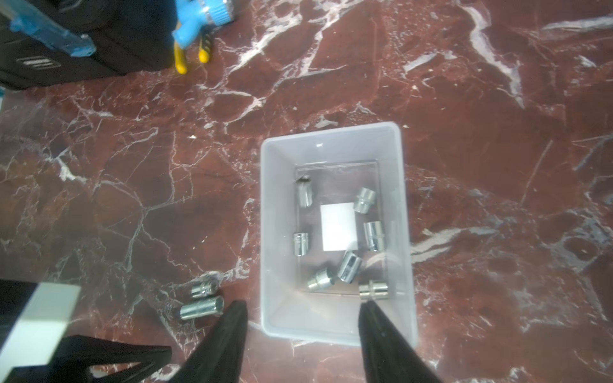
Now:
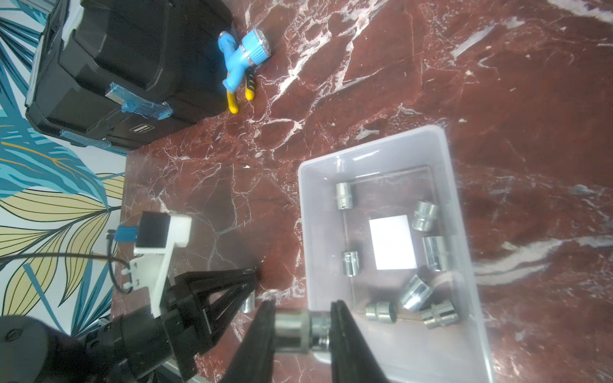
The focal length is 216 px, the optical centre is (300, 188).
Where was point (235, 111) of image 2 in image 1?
[182, 71]
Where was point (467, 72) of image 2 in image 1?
[414, 86]
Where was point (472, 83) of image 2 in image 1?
[416, 97]
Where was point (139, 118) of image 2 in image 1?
[38, 47]
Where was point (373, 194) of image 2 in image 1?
[326, 181]
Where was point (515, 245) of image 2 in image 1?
[431, 232]
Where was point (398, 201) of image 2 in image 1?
[348, 189]
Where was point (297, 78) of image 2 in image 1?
[261, 52]
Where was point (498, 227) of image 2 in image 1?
[421, 217]
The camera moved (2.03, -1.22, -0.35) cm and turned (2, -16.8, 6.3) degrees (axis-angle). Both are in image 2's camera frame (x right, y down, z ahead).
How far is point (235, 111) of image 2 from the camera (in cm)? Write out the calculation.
In image 1: (182, 71)
Lens distortion: small, but non-square pixels can throw off triangulation
Depth: about 34.7 cm
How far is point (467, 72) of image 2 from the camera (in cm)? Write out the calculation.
In image 1: (414, 86)
Lens distortion: small, but non-square pixels can throw off triangulation
Depth: about 19.2 cm
